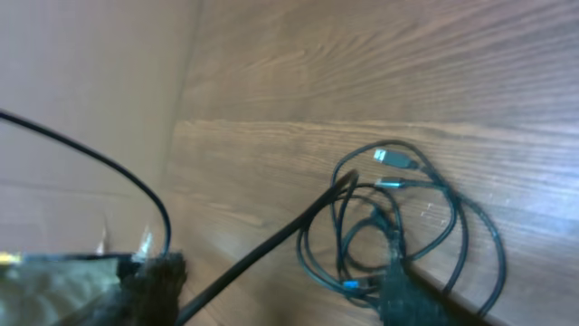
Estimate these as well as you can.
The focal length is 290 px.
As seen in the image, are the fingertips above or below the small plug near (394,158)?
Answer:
below
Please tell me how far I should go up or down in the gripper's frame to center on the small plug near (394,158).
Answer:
down by 2.4 inches
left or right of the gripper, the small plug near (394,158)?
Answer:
right
